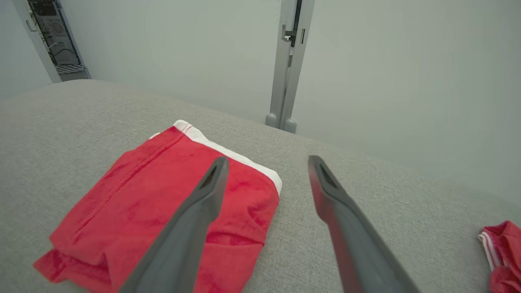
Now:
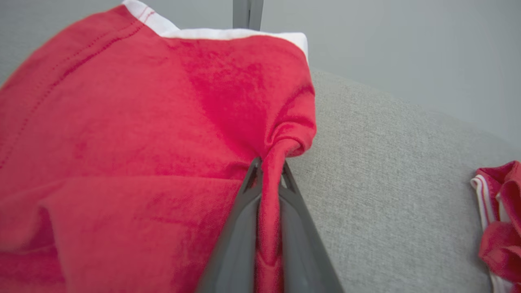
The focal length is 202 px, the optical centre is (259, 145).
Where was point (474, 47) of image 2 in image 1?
[471, 122]
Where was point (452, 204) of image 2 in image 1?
[465, 254]
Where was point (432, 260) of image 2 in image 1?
[456, 292]
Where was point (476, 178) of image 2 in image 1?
[481, 234]
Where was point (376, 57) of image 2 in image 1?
[390, 132]
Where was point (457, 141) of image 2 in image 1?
[465, 206]
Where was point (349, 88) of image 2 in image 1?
[376, 166]
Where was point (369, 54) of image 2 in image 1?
[383, 130]
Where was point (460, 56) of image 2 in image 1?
[461, 130]
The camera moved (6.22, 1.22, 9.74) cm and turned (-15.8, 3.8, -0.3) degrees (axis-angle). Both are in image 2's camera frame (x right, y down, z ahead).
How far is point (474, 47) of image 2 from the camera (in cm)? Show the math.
Match in image 1: (471, 122)
Lens distortion: too large to triangulate
Estimated depth: about 37.6 cm
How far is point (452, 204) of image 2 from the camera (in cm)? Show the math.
Match in image 1: (465, 254)
Lens distortion: too large to triangulate
Estimated depth: about 15.2 cm
